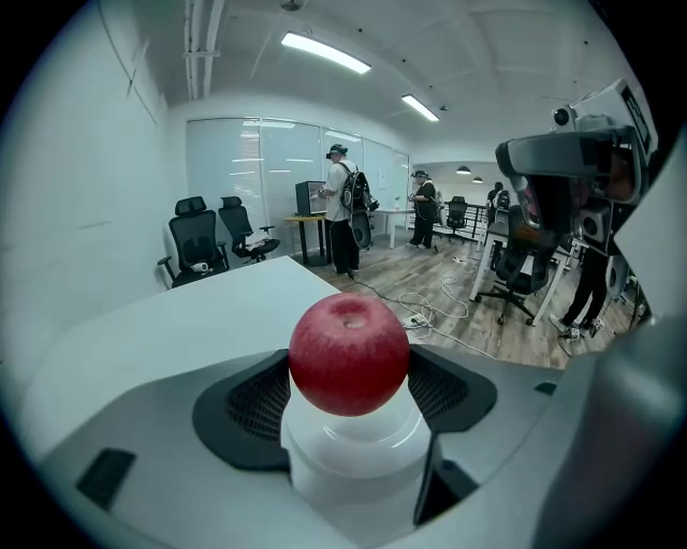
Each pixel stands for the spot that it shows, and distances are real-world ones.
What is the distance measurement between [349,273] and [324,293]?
5.650ft

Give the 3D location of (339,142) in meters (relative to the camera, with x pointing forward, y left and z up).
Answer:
(2.669, 0.115, 2.573)

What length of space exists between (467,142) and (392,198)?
255.8 centimetres

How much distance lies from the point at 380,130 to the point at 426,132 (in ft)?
5.16

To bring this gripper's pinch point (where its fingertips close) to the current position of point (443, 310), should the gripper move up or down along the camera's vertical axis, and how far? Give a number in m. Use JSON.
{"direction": "down", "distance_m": 0.303}

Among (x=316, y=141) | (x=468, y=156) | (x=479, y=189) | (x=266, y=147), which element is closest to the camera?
(x=266, y=147)

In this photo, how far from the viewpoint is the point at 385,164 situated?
11.805 ft

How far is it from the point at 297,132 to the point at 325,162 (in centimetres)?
73.5

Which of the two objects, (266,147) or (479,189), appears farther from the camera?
(479,189)

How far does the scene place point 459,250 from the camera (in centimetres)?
301.3

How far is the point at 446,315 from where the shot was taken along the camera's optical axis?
1298mm

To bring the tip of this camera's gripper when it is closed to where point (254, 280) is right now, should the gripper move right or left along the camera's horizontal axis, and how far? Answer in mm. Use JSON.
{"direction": "left", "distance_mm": 246}

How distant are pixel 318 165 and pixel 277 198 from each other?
3.240ft

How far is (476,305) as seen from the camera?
4.539 feet

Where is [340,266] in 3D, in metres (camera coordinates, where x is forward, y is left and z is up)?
(2.072, 0.061, 0.081)

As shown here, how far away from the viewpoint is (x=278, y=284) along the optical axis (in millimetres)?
370

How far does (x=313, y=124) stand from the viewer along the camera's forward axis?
224.2 cm

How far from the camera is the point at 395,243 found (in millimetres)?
3454

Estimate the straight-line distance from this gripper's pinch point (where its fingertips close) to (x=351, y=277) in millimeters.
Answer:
1923

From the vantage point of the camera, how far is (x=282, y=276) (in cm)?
40.9

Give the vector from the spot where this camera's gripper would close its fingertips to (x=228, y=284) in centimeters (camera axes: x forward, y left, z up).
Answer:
(26.3, 31.8, 2.2)

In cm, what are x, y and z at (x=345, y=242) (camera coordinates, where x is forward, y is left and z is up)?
(194.3, 0.6, 36.4)

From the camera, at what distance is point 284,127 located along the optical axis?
200.4cm

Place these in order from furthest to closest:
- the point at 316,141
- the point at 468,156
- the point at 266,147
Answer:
the point at 468,156, the point at 316,141, the point at 266,147

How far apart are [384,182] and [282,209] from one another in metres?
2.72

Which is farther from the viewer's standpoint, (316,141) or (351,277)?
(316,141)
